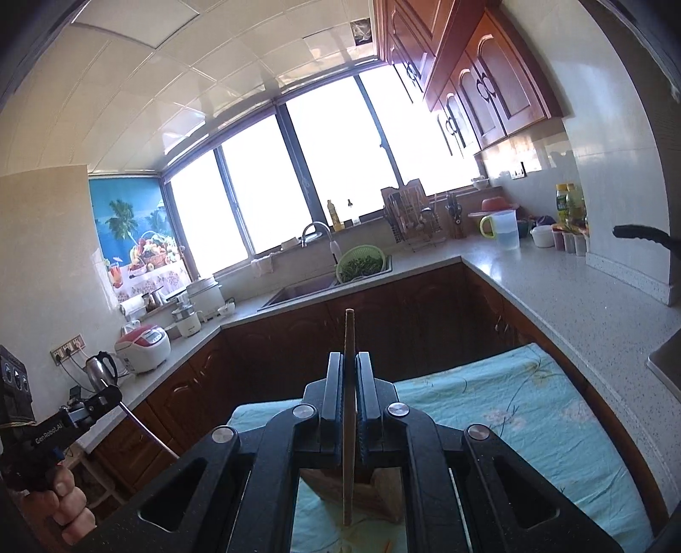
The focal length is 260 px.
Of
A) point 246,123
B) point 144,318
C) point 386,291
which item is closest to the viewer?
point 386,291

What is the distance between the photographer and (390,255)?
5.312 feet

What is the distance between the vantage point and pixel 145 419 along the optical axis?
30.88 inches

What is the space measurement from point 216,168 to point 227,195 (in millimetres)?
288

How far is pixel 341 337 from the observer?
137.7cm

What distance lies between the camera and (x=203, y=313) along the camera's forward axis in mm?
1664

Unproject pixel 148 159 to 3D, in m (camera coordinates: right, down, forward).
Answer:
(-1.739, -1.167, 1.592)

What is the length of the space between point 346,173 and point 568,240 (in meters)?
1.54

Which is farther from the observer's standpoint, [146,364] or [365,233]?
[365,233]

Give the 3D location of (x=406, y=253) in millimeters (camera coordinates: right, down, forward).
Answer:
(367, -232, 1543)

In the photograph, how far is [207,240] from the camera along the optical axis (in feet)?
6.98

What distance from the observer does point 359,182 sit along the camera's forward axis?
1802mm

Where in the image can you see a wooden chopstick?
[349,336]

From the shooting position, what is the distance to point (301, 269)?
6.109ft

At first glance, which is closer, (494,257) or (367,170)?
(494,257)

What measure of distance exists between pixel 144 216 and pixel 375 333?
2112 millimetres

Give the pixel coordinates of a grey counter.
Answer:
[575,306]

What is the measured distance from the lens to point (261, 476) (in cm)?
4.9

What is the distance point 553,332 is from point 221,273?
2281mm
